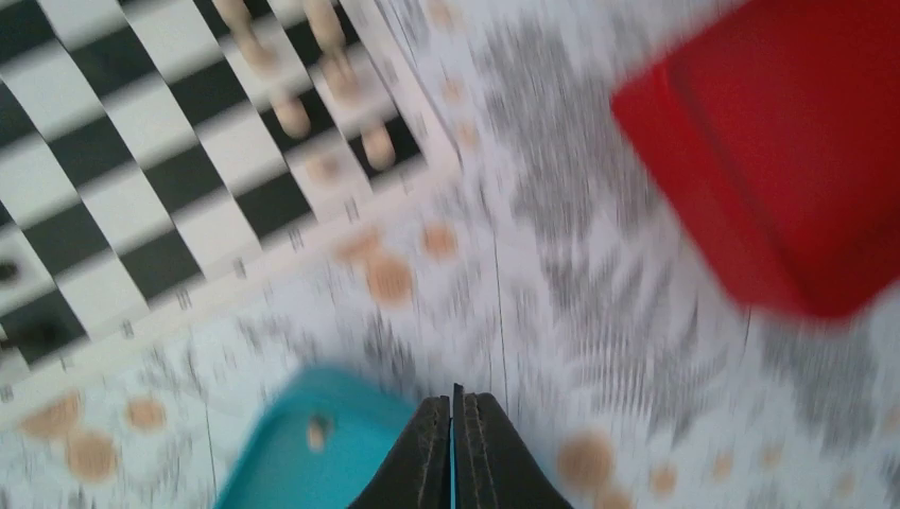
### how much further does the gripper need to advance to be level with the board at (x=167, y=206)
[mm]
Roughly 175 mm

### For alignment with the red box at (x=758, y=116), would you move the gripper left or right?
Right

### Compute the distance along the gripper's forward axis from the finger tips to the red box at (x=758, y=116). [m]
Roughly 0.241 m

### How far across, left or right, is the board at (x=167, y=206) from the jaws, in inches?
Left: 6.8 in

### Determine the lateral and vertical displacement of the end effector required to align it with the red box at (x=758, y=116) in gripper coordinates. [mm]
Right: 193 mm, up: 29 mm

